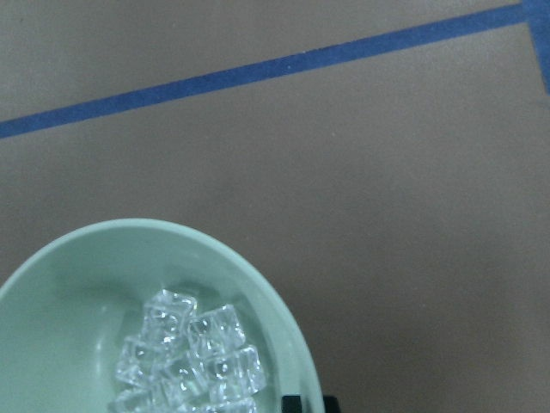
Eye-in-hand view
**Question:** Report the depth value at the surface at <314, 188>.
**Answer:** Roughly 18.6 centimeters from the viewpoint.

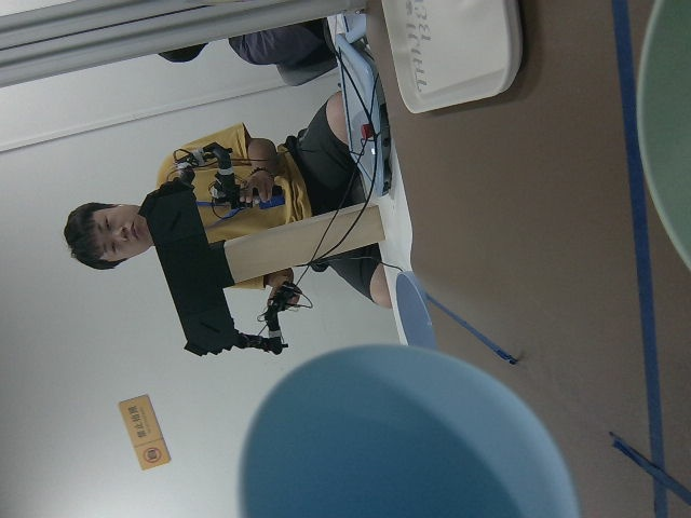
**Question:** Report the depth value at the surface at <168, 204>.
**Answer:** Roughly 115.4 centimeters from the viewpoint.

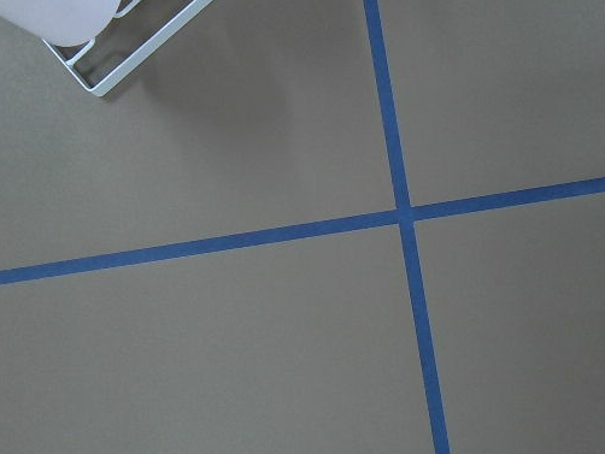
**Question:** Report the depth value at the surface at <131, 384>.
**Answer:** Roughly 40.5 centimeters from the viewpoint.

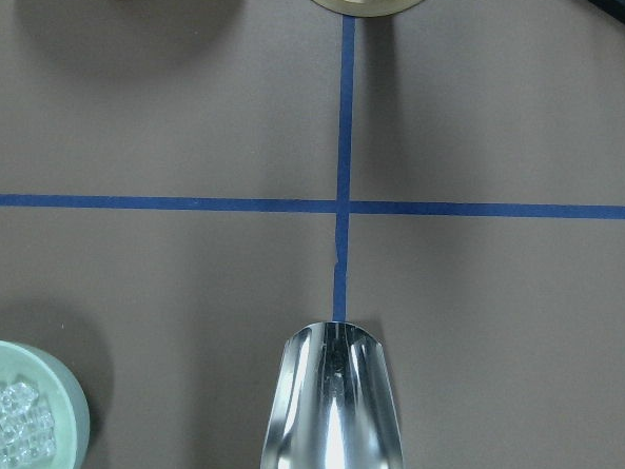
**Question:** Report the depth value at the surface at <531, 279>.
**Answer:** Roughly 36.8 centimeters from the viewpoint.

